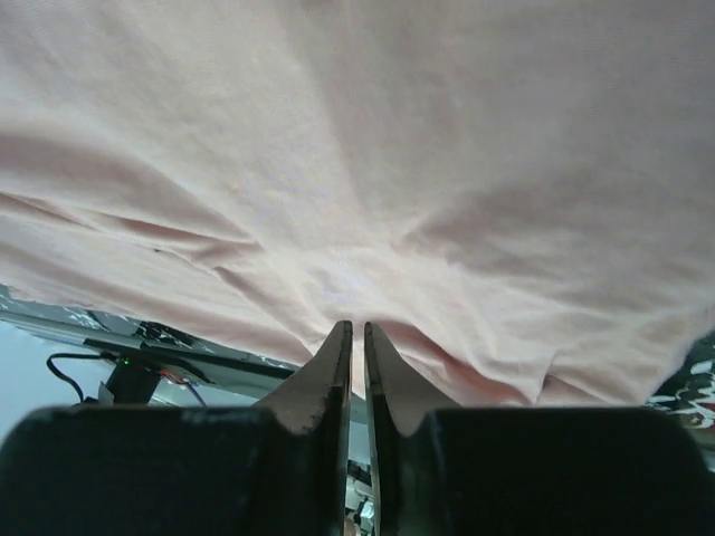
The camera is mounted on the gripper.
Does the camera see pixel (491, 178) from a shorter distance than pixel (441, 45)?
no
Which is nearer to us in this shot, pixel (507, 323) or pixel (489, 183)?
pixel (489, 183)
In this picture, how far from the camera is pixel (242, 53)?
122 millimeters
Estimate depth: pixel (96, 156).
185 millimeters
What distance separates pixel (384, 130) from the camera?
131 millimeters
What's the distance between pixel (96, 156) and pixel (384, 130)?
132 millimeters
